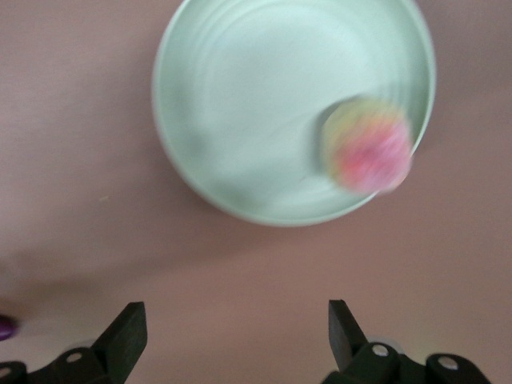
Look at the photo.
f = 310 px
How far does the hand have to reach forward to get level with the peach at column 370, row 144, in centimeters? 7.0 centimeters forward.
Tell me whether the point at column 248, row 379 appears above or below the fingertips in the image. Below.
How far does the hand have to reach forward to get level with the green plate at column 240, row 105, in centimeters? 13.3 centimeters forward.
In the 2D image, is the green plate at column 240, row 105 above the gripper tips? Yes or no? Yes.
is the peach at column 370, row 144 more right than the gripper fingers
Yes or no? Yes
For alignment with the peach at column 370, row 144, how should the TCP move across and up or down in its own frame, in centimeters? 9.3 centimeters right; 8.8 centimeters up.
